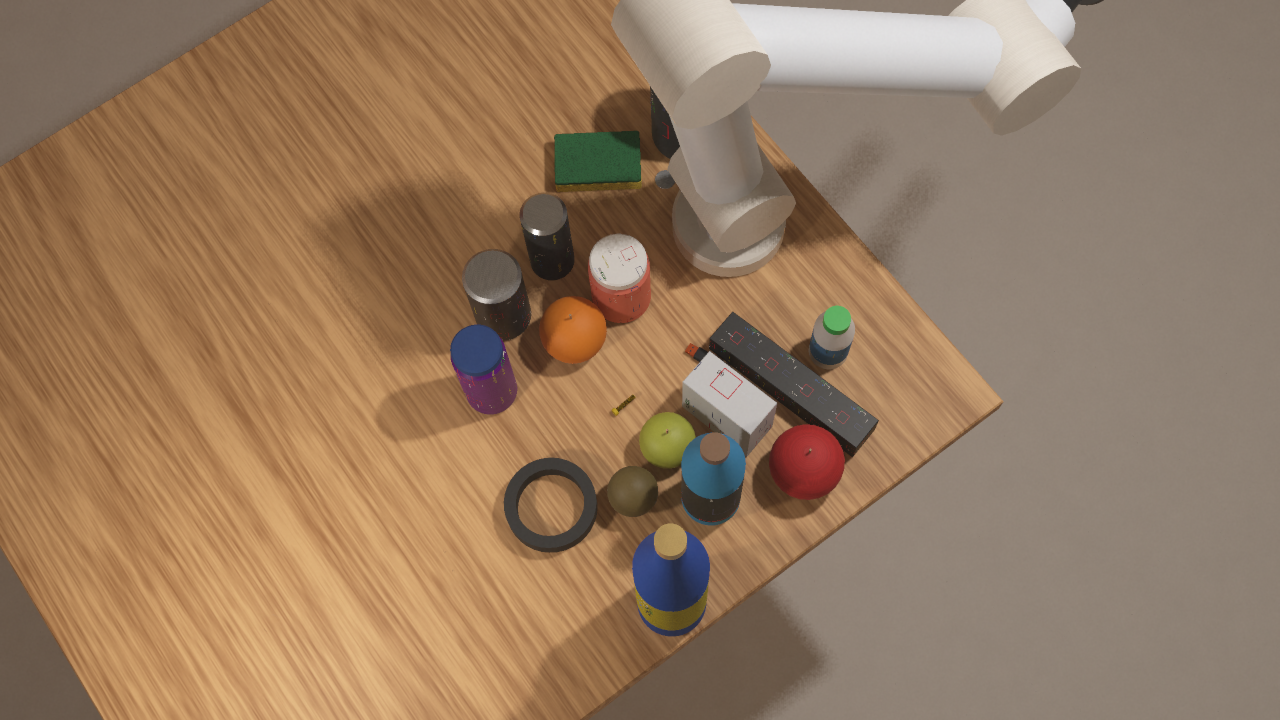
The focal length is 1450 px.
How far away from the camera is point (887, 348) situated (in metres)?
1.684

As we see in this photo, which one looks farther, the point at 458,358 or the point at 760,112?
the point at 760,112

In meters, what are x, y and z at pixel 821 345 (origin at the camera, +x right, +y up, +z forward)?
(0.203, 0.016, 1.618)

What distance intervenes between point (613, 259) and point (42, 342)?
0.690 metres

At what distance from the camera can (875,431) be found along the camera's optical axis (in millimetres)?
1650

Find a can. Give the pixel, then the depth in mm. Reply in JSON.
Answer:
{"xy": [497, 292], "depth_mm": 1587}

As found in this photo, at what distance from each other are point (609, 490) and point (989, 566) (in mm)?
1135

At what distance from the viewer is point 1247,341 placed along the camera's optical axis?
2635 mm

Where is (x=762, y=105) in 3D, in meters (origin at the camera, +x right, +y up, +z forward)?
(0.239, 0.496, 2.826)

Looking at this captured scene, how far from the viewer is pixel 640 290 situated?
1.629 meters

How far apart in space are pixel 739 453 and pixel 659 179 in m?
0.424

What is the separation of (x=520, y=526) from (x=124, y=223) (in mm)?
629

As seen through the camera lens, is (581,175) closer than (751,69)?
No

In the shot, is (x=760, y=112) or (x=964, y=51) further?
(x=760, y=112)

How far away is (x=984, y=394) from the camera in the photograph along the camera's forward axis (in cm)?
166.2

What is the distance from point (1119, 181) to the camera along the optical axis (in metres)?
2.751

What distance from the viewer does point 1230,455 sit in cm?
256.2

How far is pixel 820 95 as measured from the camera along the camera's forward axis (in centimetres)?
283.0
